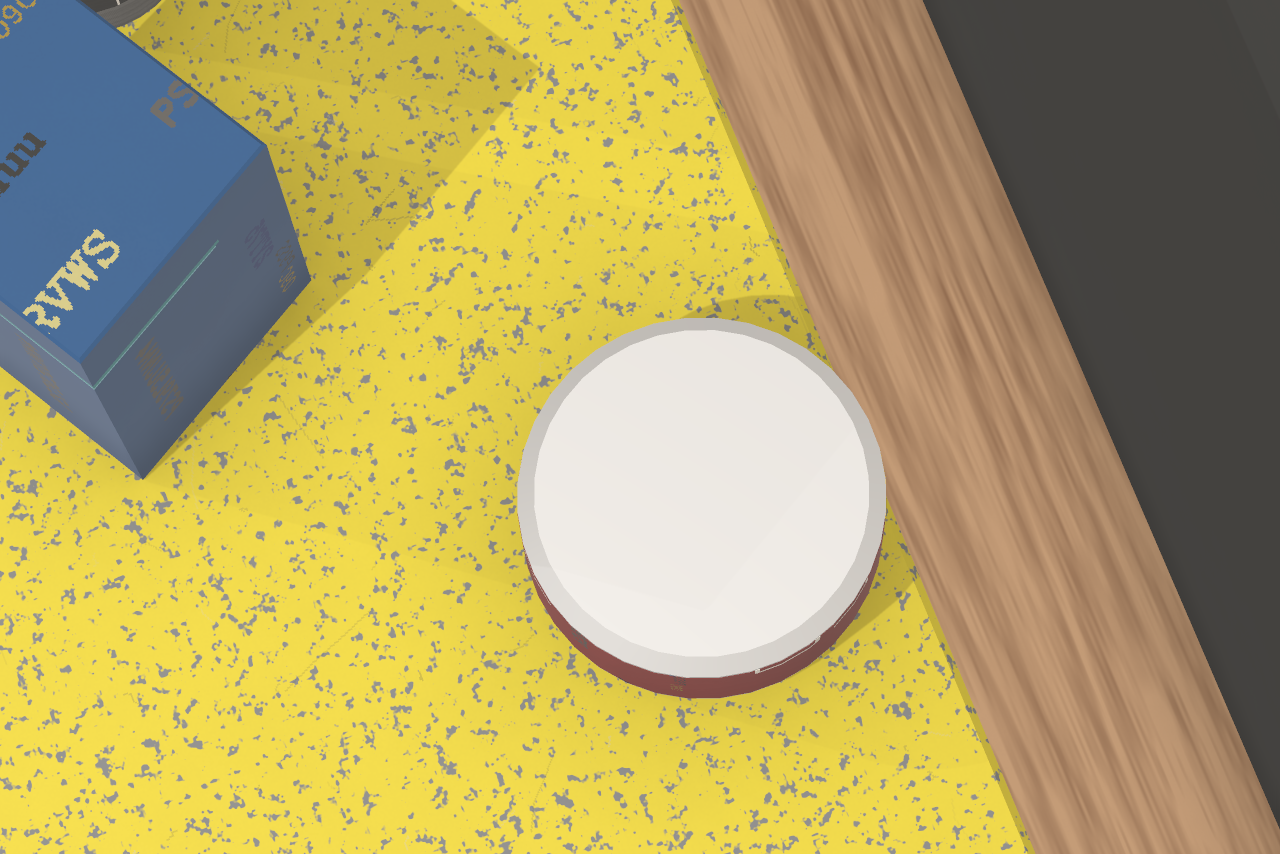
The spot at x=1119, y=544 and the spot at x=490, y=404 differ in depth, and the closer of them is the spot at x=490, y=404.
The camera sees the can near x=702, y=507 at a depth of 1121 mm.
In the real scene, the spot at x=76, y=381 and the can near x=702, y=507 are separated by 147 mm, point to point.
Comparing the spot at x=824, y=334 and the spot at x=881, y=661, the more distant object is the spot at x=824, y=334.
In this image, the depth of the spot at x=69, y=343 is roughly 1052 mm.
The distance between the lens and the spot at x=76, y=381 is 1084 mm.
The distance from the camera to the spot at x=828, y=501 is 1120 mm.
